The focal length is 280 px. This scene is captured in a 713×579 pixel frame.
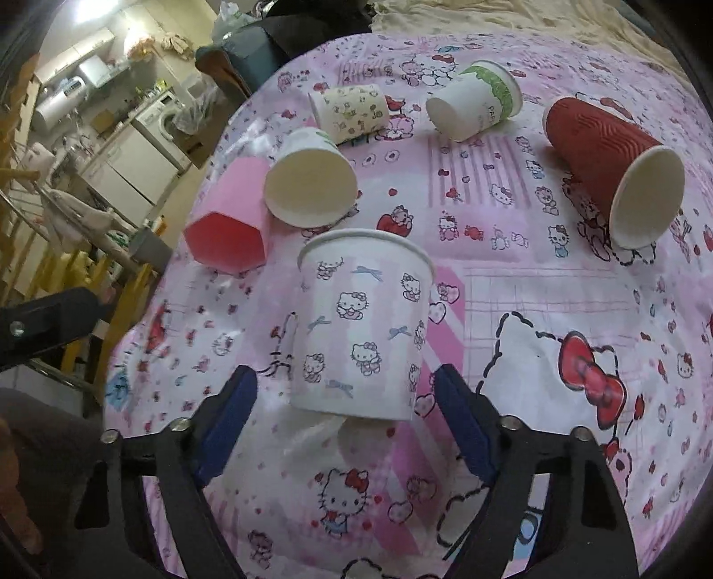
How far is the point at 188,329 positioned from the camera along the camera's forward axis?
20.0cm

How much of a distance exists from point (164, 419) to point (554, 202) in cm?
32.7

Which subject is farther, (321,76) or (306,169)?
(321,76)

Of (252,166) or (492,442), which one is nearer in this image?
(492,442)

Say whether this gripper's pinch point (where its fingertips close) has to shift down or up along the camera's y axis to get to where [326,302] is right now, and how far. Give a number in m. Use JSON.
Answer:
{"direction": "up", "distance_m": 0.034}

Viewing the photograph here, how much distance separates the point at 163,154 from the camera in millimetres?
1881

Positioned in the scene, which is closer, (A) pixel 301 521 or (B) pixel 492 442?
(B) pixel 492 442

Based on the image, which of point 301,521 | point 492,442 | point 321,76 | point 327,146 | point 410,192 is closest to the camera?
point 492,442

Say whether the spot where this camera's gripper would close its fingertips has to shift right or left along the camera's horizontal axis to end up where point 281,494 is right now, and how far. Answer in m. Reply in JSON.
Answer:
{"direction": "left", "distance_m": 0.034}

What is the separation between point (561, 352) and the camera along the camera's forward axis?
0.362 ft

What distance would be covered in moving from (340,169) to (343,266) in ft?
0.362

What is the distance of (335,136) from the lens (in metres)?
0.237

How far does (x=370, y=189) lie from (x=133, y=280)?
149.6cm

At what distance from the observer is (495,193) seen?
6.91 inches

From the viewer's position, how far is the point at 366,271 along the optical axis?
0.104 m

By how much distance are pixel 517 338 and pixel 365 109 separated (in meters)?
0.237

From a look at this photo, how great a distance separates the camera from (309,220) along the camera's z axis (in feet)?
0.708

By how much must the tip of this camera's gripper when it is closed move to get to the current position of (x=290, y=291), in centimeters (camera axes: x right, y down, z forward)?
(-4.0, -4.0, 6.7)

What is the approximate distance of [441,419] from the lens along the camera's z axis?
0.115m

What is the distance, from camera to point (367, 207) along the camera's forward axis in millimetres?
209

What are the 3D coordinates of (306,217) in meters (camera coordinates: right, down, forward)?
(-0.031, -0.064, 0.213)

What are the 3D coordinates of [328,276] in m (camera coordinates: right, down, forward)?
(-0.006, -0.008, 0.107)

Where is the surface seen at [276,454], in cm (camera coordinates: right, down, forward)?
(-3.7, 8.5, 12.7)

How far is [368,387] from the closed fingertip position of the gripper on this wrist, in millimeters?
40

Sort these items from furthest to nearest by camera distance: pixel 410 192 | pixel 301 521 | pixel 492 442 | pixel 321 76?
pixel 321 76
pixel 410 192
pixel 301 521
pixel 492 442

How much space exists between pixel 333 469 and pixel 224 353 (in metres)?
0.113

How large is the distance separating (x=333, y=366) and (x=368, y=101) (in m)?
0.249
